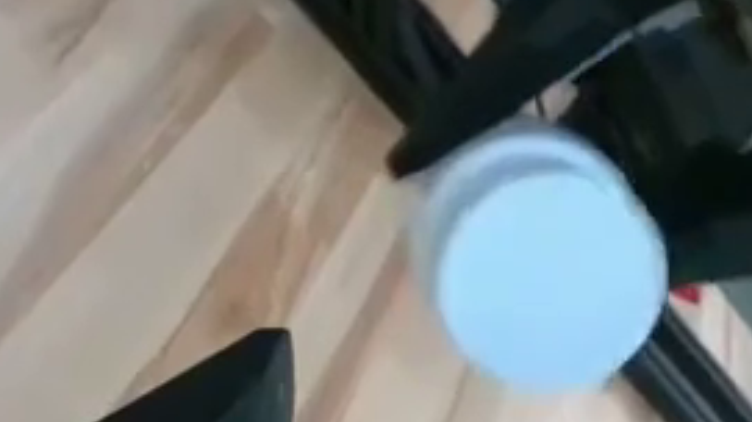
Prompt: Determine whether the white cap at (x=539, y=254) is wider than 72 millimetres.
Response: no

